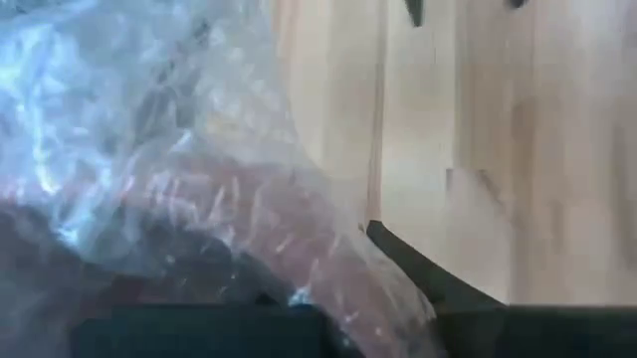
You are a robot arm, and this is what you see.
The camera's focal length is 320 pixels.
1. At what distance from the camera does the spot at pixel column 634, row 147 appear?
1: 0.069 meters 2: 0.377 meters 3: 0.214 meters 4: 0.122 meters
3: 0.214 meters
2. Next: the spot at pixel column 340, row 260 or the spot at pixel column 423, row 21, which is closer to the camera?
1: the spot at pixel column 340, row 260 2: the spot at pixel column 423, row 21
1: the spot at pixel column 340, row 260
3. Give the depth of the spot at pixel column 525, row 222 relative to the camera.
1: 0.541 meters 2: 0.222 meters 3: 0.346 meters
2: 0.222 meters
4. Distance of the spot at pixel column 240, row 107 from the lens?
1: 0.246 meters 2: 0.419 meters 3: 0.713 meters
1: 0.246 meters
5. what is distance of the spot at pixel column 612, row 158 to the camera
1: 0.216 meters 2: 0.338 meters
1: 0.216 meters
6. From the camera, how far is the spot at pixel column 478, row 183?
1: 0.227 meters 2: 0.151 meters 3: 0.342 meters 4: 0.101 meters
1: 0.227 meters
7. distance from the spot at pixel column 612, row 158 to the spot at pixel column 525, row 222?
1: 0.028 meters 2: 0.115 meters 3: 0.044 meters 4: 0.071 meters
4: 0.071 meters
